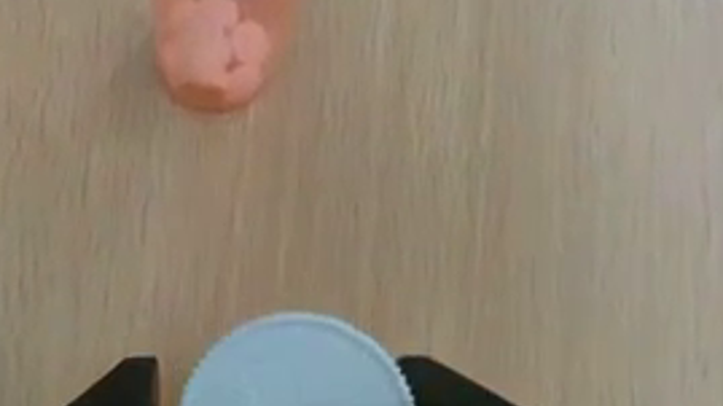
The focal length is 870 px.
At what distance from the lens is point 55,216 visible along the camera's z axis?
154 mm

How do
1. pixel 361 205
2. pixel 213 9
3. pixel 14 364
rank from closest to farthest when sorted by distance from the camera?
1. pixel 213 9
2. pixel 14 364
3. pixel 361 205

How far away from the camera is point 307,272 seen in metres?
0.163

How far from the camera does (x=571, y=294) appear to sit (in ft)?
0.570

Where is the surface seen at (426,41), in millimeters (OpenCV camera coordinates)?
(12, -32, 180)

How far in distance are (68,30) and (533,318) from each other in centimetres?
10.4

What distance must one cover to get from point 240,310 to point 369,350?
66 millimetres

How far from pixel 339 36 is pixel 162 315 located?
6.5cm

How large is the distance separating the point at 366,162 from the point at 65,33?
0.063 meters

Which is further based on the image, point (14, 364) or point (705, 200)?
point (705, 200)

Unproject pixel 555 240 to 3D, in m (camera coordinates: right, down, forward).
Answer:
(0.036, 0.008, 0.176)

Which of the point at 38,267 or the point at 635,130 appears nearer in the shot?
the point at 38,267

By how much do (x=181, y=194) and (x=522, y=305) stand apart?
6.8cm

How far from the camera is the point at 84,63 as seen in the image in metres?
0.162

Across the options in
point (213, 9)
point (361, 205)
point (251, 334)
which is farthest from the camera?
point (361, 205)

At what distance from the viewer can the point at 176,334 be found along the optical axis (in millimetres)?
154

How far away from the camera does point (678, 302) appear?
178 millimetres

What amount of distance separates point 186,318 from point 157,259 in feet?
0.040

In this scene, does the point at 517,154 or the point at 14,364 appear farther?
the point at 517,154

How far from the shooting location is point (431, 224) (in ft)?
0.560

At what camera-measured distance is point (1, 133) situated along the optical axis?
154 mm

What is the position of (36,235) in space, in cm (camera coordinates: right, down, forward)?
(-5.9, 0.6, 15.2)

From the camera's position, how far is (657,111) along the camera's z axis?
7.37 inches
